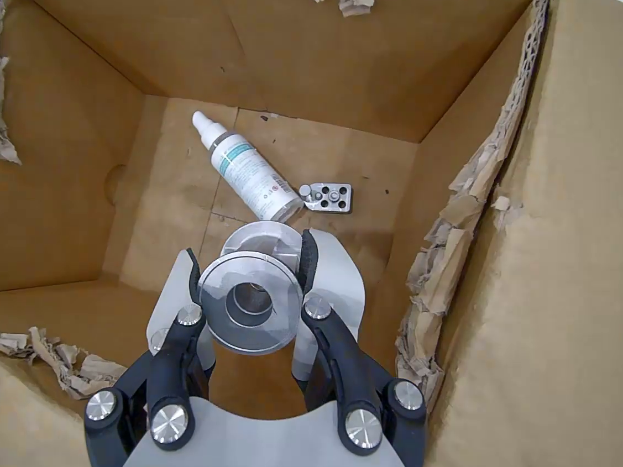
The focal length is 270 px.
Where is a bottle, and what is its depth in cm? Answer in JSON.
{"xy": [246, 176], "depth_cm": 23.2}
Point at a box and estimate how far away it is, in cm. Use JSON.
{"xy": [324, 71], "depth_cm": 17.5}
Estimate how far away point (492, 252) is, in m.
0.09
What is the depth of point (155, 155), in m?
0.29
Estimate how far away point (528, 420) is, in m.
0.09
